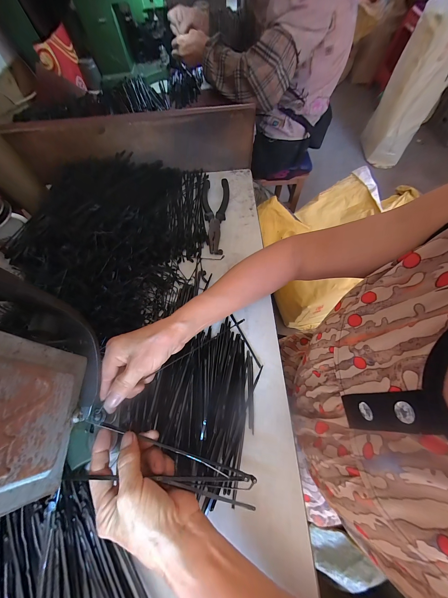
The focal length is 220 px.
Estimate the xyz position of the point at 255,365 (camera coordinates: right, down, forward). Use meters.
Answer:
(0.045, 0.095, 0.316)

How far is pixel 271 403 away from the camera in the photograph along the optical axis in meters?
0.30

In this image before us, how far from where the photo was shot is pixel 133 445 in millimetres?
219

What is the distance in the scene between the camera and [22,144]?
1.425ft

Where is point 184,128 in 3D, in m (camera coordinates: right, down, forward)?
(-0.077, -0.335, 0.433)

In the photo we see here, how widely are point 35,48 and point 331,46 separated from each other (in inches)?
29.67

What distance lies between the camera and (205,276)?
0.39 metres

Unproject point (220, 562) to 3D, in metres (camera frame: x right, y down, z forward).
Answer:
(-0.003, 0.213, 0.178)

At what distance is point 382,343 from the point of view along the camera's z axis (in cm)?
19.7

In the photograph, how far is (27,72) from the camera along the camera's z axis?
1.937 ft

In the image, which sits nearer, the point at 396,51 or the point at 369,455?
the point at 369,455

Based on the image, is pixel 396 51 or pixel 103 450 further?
pixel 396 51

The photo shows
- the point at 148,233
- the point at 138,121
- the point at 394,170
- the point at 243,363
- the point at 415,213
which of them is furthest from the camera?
the point at 394,170

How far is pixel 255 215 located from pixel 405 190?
83.0cm

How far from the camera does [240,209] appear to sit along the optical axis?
0.46 m

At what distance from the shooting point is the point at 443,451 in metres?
0.15

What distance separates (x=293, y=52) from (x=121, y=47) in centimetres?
50.3

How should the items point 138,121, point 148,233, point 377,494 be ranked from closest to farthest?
point 377,494, point 148,233, point 138,121

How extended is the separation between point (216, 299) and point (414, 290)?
0.19 m

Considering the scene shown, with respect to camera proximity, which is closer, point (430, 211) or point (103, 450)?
point (430, 211)

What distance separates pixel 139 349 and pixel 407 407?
0.24m

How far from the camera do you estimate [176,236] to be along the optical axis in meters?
0.41

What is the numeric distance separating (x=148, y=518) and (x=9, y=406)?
14.1cm
